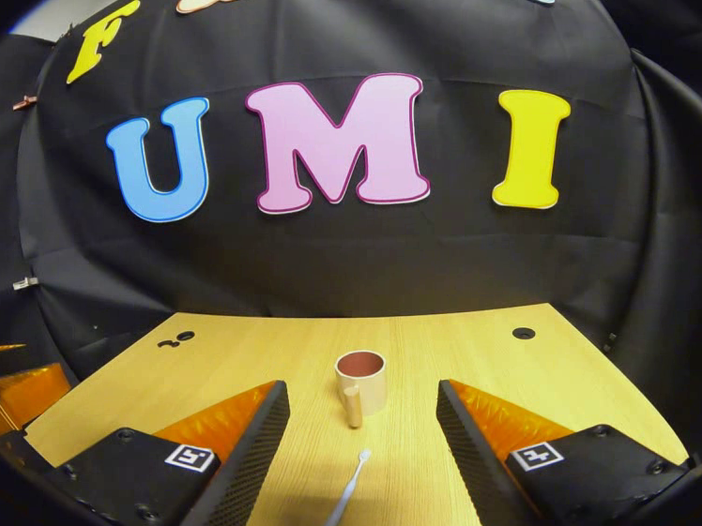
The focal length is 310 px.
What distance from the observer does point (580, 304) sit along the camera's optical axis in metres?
0.693

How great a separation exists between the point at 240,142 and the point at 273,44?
259 millimetres

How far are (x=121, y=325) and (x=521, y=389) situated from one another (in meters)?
1.115

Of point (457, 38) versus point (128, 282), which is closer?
point (457, 38)

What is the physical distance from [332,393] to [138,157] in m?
0.727

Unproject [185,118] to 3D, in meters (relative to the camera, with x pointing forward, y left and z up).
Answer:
(0.517, 0.366, 0.352)

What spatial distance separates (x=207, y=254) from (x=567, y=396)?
0.848m

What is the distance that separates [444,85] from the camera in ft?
1.605

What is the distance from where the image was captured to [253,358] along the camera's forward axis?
62.1cm

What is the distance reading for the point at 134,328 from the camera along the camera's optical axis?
2.613ft

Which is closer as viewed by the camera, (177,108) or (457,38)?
(457,38)

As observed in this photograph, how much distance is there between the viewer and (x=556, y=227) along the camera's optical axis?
60.3 centimetres

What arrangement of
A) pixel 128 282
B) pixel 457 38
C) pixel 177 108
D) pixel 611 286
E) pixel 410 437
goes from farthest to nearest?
1. pixel 128 282
2. pixel 611 286
3. pixel 177 108
4. pixel 457 38
5. pixel 410 437

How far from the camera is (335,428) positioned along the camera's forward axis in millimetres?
403

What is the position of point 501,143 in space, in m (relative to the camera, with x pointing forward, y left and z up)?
(0.534, -0.316, 0.282)

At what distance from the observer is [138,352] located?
2.037 feet

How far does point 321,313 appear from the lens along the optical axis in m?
0.789

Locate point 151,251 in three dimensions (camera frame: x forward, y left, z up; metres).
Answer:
(0.702, 0.549, 0.029)

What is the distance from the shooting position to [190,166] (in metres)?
0.570

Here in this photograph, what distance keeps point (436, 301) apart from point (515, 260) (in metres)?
0.228

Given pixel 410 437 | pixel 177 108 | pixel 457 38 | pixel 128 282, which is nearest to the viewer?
pixel 410 437

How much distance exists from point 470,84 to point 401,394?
2.254 ft

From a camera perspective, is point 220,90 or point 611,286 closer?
point 220,90
